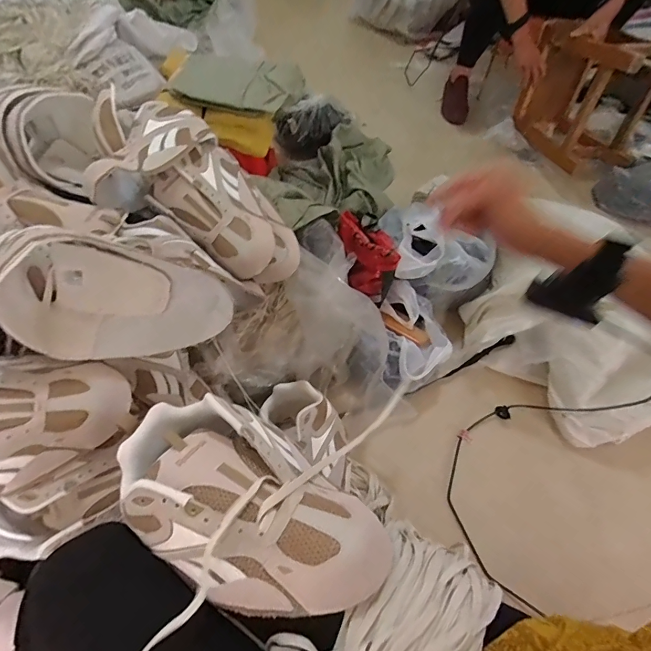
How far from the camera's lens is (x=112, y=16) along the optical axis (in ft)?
3.626

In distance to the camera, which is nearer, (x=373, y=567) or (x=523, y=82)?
(x=373, y=567)

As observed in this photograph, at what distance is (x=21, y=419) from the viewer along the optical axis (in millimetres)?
447

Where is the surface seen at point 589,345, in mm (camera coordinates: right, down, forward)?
(514, 38, 768)

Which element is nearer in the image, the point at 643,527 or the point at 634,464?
the point at 643,527

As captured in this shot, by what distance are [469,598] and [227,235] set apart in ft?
1.747

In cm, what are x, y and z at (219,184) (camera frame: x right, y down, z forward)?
(-16.9, -22.6, 63.0)

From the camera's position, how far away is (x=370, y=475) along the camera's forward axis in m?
0.679

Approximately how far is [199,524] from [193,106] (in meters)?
0.873

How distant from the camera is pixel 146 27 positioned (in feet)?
4.077

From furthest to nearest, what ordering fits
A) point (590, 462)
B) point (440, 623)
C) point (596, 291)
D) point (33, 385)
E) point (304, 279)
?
1. point (590, 462)
2. point (304, 279)
3. point (33, 385)
4. point (596, 291)
5. point (440, 623)

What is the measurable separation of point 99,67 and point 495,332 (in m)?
1.241

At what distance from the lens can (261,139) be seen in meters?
0.907

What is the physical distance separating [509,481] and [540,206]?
0.601m

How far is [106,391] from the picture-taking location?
484 millimetres

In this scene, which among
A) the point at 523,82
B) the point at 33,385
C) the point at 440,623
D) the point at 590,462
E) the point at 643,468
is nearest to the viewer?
the point at 440,623

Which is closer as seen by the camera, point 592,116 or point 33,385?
point 33,385

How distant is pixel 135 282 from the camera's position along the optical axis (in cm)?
49.9

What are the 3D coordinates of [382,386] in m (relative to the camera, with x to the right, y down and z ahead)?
(0.096, 0.103, 0.667)

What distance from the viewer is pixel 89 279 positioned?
1.617 ft

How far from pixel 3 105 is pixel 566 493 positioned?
1.145 metres

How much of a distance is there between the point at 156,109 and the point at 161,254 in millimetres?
262

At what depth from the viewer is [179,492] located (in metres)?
0.322
